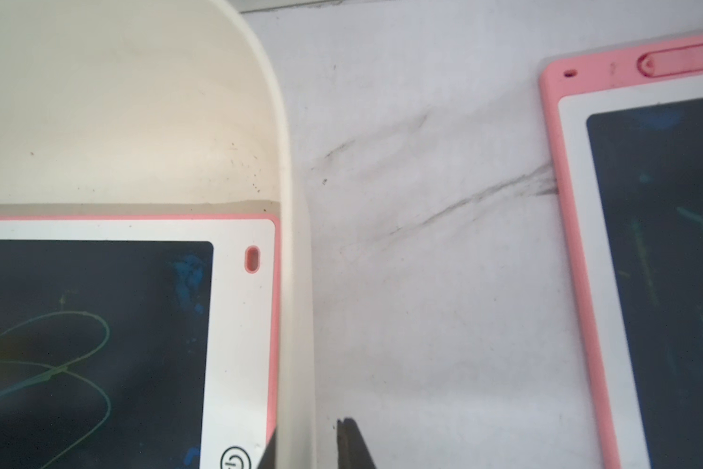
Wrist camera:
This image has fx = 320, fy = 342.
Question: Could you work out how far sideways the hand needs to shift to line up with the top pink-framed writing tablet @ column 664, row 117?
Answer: right: 12.7cm

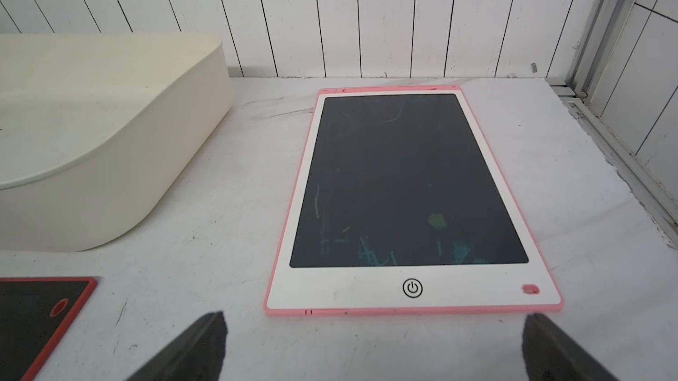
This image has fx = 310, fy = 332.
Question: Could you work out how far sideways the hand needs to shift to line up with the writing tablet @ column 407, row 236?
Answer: right: 2.5cm

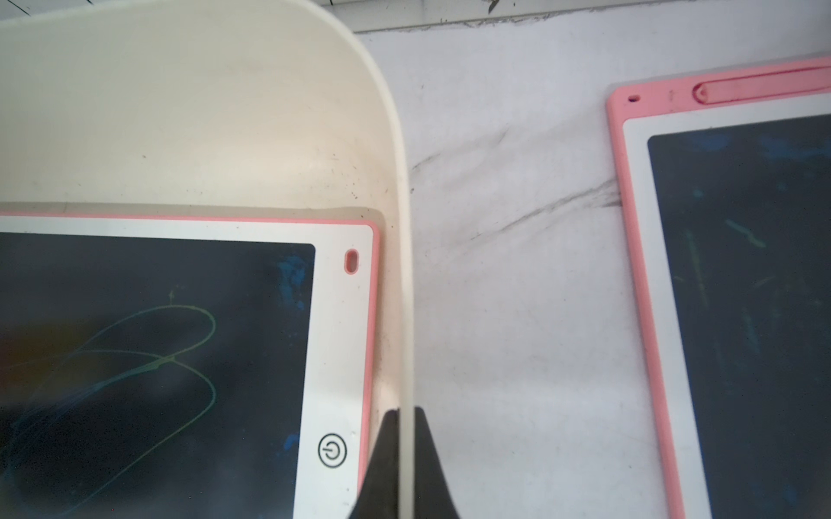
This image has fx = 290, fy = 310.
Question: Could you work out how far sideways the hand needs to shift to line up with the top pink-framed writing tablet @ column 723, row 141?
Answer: right: 13.0cm

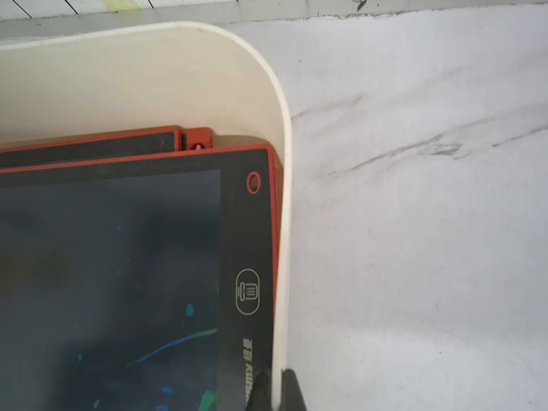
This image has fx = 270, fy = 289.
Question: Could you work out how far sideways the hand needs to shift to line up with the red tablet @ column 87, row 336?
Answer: left: 9.7cm

